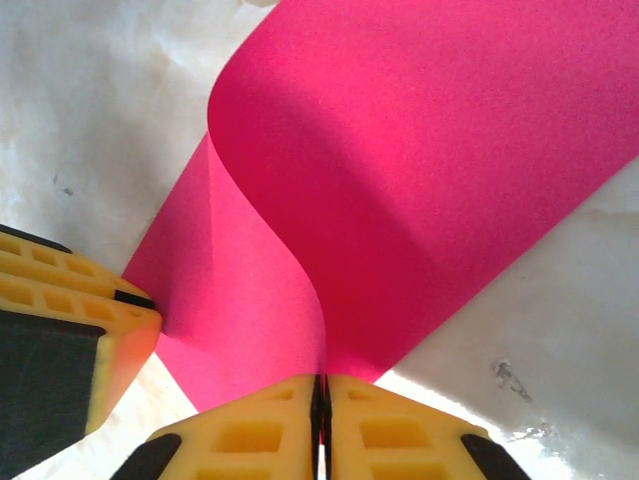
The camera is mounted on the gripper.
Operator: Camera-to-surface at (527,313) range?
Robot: 3.8 inches
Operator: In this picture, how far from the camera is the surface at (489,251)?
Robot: 3.8 inches
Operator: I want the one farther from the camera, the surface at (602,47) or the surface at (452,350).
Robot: the surface at (452,350)
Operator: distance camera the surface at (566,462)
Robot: 3.8 inches
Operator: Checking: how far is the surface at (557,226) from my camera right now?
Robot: 3.6 inches
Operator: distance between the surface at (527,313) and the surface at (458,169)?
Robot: 1.5 inches
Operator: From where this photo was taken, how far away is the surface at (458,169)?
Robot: 3.9 inches
